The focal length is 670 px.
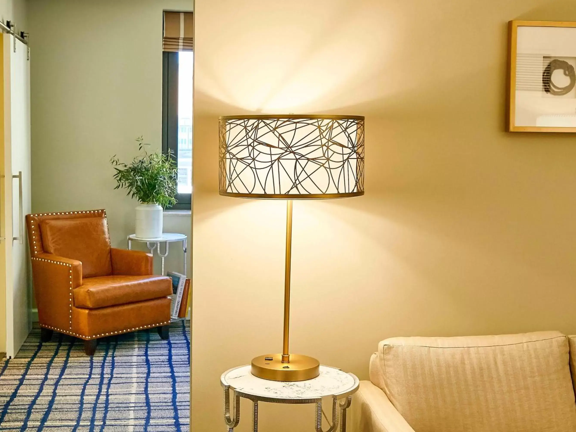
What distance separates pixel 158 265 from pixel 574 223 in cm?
397

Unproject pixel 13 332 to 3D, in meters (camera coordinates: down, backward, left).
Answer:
(0.77, -4.42, 1.82)

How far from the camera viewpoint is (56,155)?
18.0 ft

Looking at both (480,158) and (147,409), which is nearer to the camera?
(480,158)

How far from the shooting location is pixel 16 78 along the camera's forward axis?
453cm

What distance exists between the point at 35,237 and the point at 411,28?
3.50 meters

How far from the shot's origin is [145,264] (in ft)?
16.3

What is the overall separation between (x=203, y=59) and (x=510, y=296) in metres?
1.31

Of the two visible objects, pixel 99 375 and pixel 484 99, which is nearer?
pixel 484 99

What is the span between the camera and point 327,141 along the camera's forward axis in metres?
1.84

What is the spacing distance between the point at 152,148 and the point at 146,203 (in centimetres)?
61

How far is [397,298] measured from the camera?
2.28 meters

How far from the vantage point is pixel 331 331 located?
2.26 m

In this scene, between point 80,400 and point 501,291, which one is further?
point 80,400

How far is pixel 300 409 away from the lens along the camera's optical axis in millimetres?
2272

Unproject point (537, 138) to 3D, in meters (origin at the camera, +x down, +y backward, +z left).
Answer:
(-0.26, -2.28, -0.85)

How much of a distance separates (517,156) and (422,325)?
661mm

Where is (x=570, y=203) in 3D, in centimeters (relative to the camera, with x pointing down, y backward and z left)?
(-4, -232, -98)

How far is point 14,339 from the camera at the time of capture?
4453 mm

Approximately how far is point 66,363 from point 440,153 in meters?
3.12

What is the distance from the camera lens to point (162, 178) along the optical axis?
202 inches
